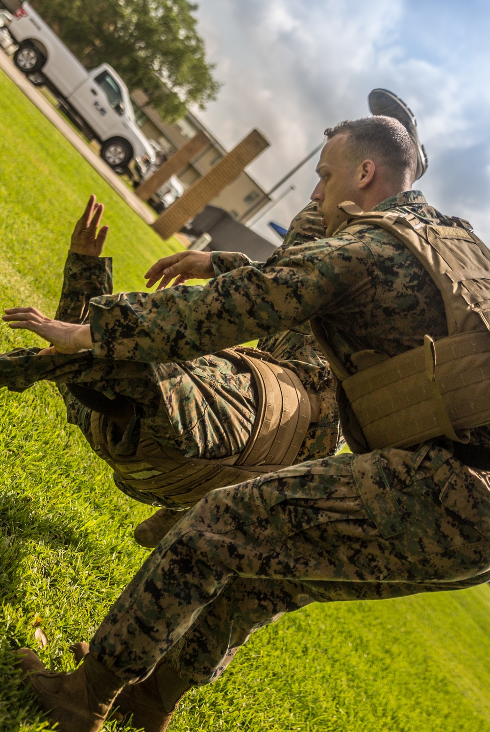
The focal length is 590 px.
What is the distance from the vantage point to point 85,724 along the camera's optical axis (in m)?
1.93

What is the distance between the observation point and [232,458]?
269 centimetres

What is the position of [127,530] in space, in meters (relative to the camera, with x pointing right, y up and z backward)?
(-0.73, -1.02, -3.65)

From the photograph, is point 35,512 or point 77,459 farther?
point 77,459

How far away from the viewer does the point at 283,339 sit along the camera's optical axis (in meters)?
3.61

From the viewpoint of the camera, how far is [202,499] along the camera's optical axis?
2145 mm

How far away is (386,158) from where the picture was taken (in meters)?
2.67

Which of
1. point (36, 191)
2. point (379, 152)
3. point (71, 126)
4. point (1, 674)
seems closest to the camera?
point (1, 674)

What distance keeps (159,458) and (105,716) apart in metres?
0.97

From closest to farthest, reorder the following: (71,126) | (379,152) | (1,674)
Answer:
(1,674)
(379,152)
(71,126)

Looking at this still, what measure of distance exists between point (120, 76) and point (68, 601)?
48.1 metres

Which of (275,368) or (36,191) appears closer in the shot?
(275,368)

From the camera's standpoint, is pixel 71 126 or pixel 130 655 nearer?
pixel 130 655

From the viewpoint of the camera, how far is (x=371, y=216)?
7.45ft

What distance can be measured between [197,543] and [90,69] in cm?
4899

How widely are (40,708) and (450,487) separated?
59.7 inches

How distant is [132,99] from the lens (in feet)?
161

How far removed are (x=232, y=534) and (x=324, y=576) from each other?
350 mm

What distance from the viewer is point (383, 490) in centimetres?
200

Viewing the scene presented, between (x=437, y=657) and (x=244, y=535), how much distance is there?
613 cm

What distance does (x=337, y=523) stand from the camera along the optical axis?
2.03 meters

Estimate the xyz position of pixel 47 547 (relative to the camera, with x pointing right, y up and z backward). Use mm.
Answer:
(-898, -822, -2689)

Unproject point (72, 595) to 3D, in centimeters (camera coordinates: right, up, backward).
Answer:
(-75, -100, -258)
